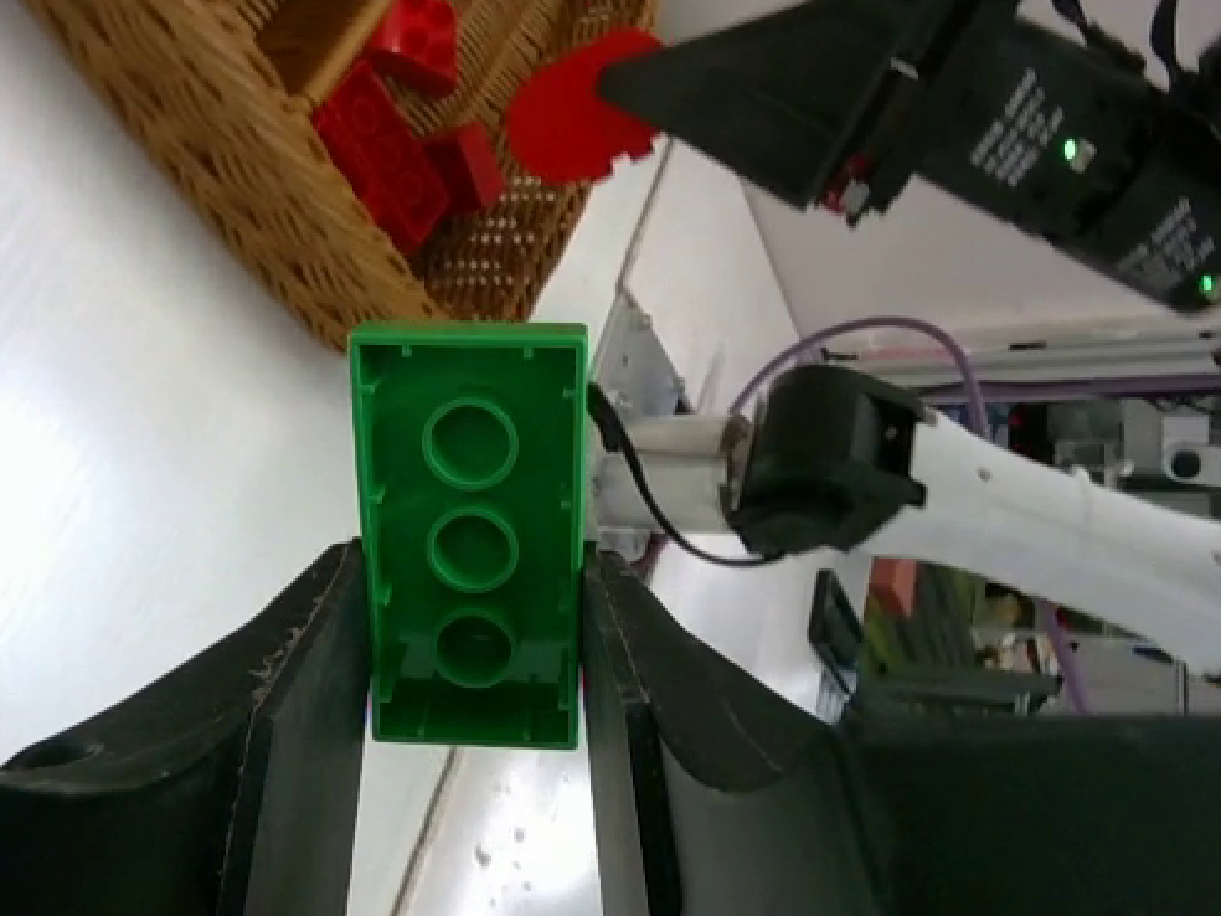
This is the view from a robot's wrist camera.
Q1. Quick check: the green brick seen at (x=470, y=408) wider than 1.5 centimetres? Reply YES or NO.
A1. YES

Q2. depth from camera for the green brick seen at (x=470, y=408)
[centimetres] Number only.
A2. 13.5

